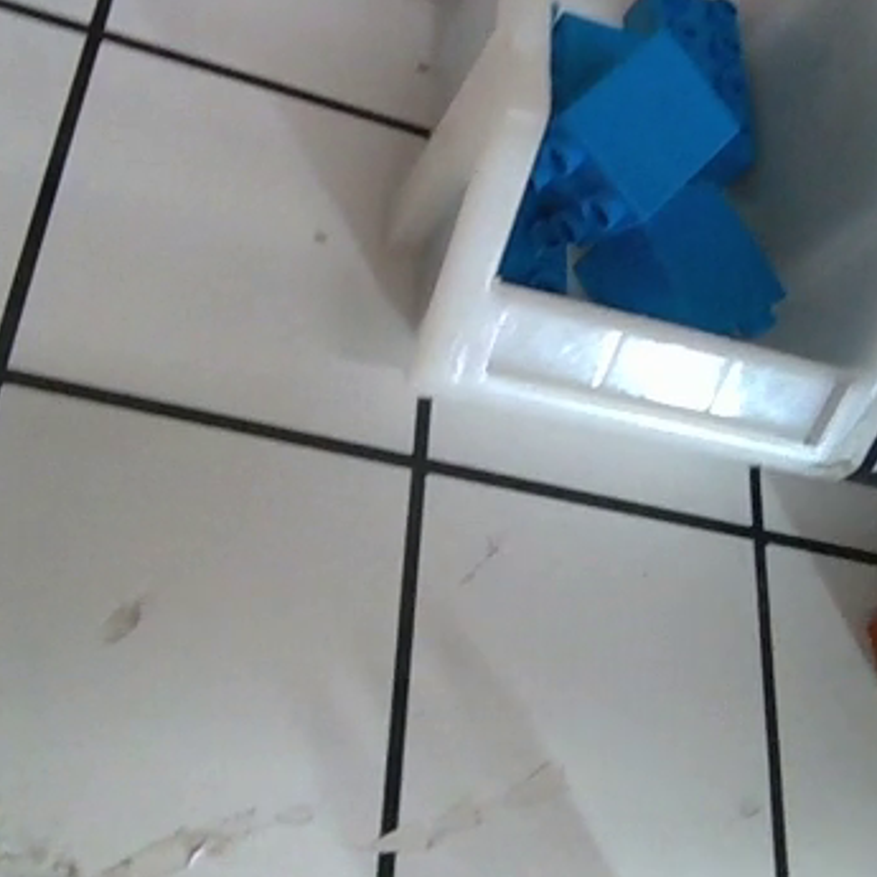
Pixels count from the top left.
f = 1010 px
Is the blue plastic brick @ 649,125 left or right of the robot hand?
right

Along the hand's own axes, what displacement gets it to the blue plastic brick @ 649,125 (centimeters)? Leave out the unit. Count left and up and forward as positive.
(-5.4, 2.1, 16.8)

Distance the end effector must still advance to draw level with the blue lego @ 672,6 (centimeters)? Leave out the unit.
26.4

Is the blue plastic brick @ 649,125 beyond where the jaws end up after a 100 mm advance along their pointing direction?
yep

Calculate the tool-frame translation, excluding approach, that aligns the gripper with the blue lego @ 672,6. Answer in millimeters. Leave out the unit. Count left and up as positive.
(-79, 38)

